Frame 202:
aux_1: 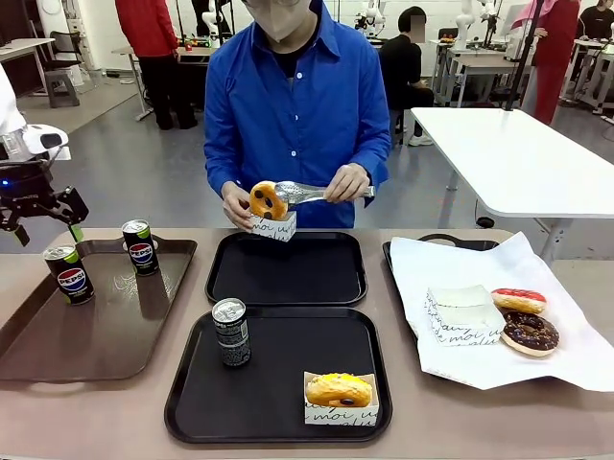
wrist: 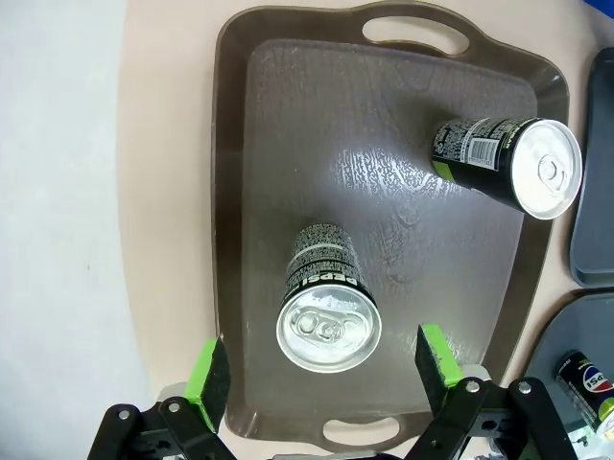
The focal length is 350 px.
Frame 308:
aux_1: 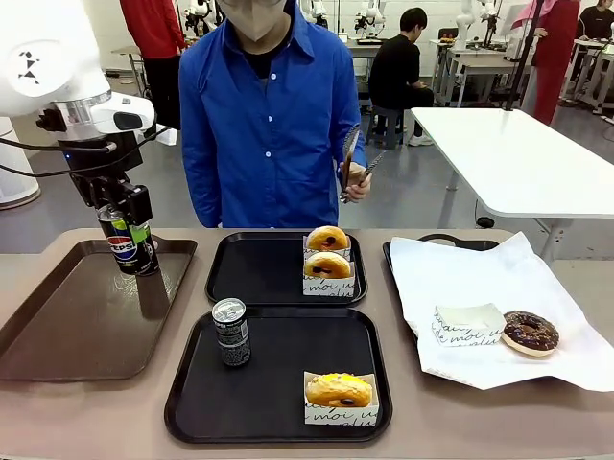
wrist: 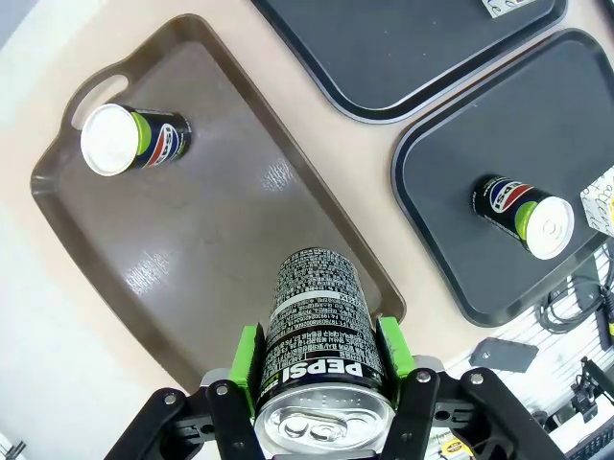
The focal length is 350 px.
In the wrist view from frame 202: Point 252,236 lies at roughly 27.9 centimeters from the camera.
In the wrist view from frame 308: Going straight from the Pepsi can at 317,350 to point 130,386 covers 46.3 centimeters.
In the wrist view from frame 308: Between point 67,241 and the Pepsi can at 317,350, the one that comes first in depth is the Pepsi can at 317,350.
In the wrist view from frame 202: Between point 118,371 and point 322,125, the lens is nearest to point 322,125.
